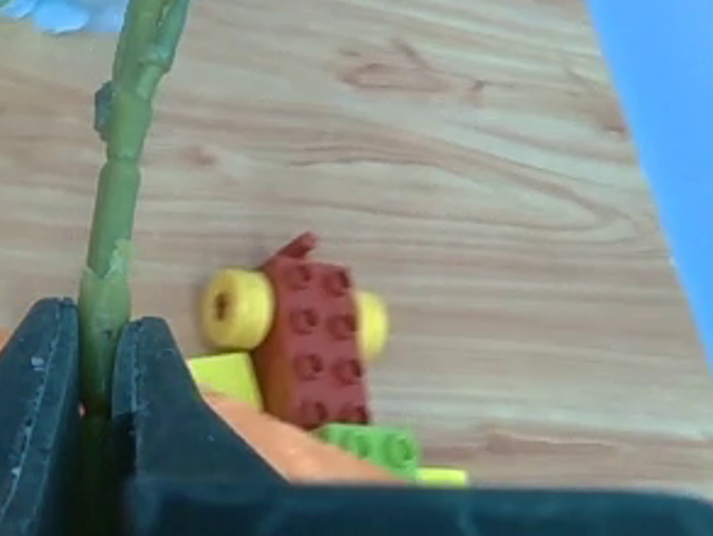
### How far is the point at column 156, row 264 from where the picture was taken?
36.5 cm.

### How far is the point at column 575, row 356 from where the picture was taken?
47.7 cm.

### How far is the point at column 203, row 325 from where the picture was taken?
36.7 cm.

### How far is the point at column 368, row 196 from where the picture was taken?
44.2 cm.

